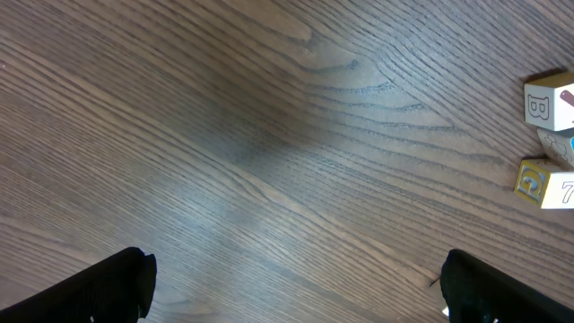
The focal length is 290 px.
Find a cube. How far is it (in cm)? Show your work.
Pixel: (549, 92)
Endpoints: (548, 77), (548, 128)
Apparent size = 128 − 77 = 51 px
Real size ≈ 3.6 cm
Distance from the camera = focal length × real size / apparent size = 290 × 3.6 / 51 = 20.5 cm
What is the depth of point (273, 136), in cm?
23.8
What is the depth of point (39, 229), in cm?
28.4
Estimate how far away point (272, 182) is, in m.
0.253
